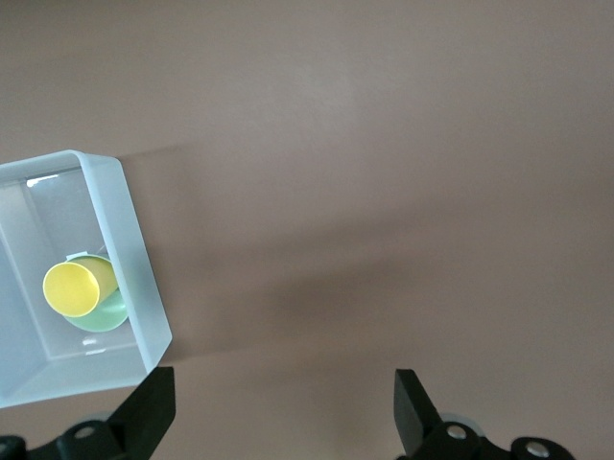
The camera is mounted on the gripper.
Camera distance of point x=11, y=335? (Unit: centimeters)
Answer: 56.6 cm
Is the gap between the camera and point x=129, y=379 smaller than 20 cm? Answer yes or no.
Answer: no
the camera and point x=413, y=84 more than 20 cm apart? Answer yes or no.
Answer: yes
Need depth of point x=247, y=156 from the camera. (Unit: centimeters)
Answer: 54.2 cm
i need the depth for point x=480, y=213
(Unit: centimeters)
Answer: 55.0 cm
How far does point x=258, y=163 lie from the point of view of this shot? (Unit: centimeters)
Answer: 54.3 cm
What's the distance to point x=284, y=261 from the camera position? (Unit: centimeters)
Answer: 57.3 cm
Distance between point x=258, y=163 and point x=284, y=261 please
(Unit: centimeters)
Answer: 15.2 cm
